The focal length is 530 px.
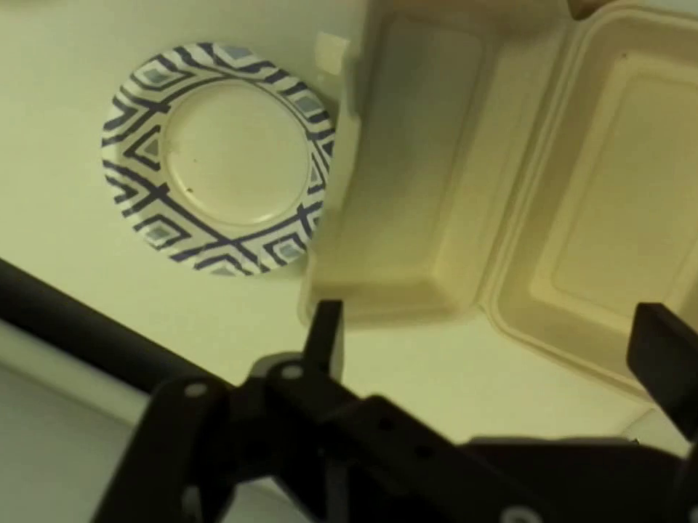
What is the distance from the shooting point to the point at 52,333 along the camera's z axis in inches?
17.28

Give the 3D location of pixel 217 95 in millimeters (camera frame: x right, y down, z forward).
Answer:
(-86, -109, 357)

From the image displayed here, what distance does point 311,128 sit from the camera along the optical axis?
13.82 inches

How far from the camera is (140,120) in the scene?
35.7 cm

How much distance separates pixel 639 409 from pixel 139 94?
0.48 metres

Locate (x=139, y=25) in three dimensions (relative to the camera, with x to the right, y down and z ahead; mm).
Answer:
(-131, -148, 345)

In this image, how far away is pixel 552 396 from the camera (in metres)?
0.46

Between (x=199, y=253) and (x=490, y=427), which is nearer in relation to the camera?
(x=199, y=253)

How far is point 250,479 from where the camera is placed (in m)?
0.12

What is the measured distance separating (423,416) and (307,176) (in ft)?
0.77

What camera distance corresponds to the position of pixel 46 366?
17.43 inches

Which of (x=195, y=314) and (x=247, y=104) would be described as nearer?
(x=247, y=104)

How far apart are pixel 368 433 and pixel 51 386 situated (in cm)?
43.9

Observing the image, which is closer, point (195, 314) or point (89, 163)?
point (89, 163)

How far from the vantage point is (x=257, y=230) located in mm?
386

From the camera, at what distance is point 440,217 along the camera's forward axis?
0.36 meters

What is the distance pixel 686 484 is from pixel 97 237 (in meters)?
0.41

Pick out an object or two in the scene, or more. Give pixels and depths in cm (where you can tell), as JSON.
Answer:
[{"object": "food pack", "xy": [570, 181]}, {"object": "patterned paper plate", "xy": [236, 152], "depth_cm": 37.1}]
